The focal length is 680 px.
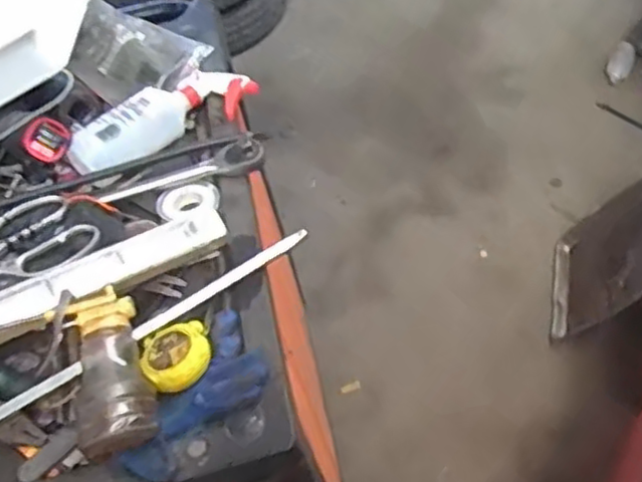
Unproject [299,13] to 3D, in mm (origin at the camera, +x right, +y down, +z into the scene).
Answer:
(-70, -837, 2476)

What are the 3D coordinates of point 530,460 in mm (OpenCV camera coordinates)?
(494, 512, 1549)

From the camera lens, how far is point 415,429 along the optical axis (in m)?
1.686

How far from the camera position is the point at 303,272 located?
6.374 feet

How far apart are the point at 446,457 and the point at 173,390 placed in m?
1.109

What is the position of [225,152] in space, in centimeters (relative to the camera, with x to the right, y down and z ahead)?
(-11.1, -10.8, 82.8)

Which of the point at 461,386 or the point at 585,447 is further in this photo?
the point at 461,386

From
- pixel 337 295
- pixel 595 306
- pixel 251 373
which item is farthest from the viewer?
pixel 337 295

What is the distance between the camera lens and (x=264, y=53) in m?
2.373

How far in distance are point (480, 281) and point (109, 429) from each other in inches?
54.33

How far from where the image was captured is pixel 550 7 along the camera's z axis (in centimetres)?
244.0

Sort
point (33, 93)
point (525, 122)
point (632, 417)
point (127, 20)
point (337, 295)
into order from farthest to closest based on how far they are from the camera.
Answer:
point (525, 122), point (337, 295), point (632, 417), point (127, 20), point (33, 93)

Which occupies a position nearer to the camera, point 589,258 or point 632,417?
point 632,417

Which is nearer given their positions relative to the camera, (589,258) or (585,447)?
(585,447)

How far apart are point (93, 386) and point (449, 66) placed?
1948mm

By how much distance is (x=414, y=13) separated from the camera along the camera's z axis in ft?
7.980

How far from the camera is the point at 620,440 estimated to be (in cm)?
142.8

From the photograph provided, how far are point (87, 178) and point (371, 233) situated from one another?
1166 mm

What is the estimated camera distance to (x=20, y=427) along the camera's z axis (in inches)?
27.53

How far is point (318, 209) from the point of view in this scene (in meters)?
2.138

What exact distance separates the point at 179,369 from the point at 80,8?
52.9cm

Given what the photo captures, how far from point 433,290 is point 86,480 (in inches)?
52.58

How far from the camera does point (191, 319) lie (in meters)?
0.726
